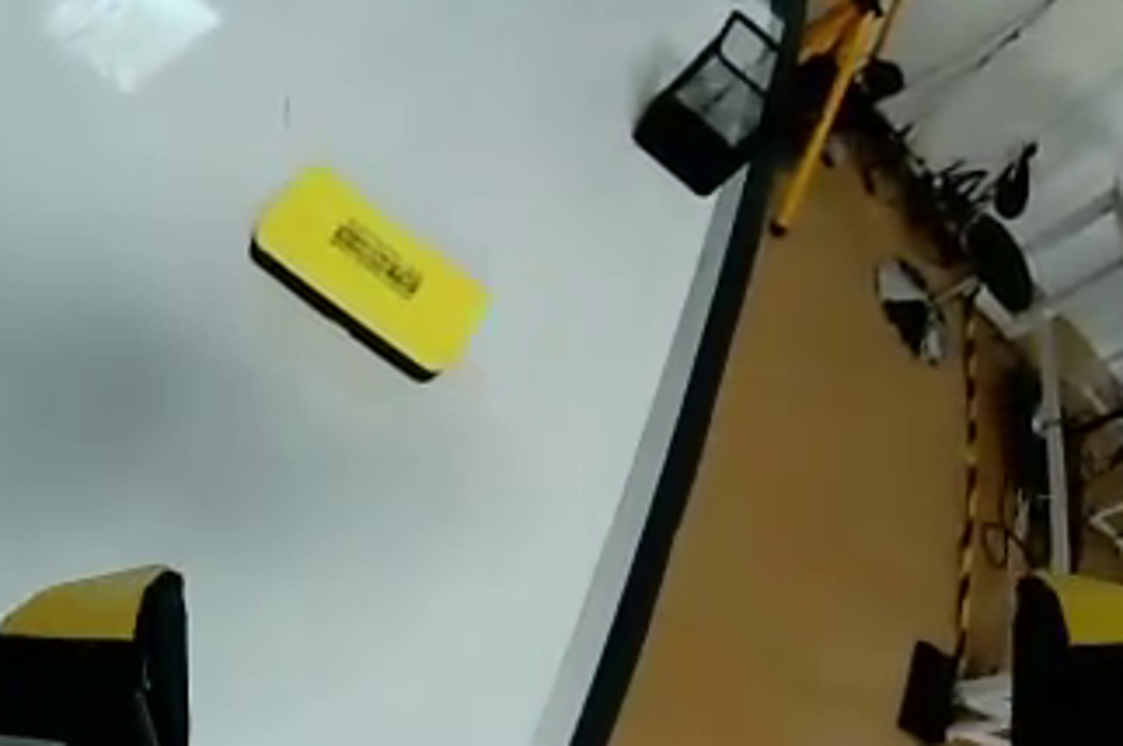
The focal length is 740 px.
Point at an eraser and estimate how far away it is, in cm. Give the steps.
Location: (367, 277)
Edge pixels: (274, 200), (469, 348)
Size in the image = √((469 - 274)² + (348 - 200)²) = 245 px
Real size ≈ 11.2 cm
Distance = focal length × real size / size in the image = 740 × 11.2 / 245 = 33.8 cm
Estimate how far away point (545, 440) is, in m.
0.357
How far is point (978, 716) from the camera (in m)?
1.441
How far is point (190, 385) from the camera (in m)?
0.272
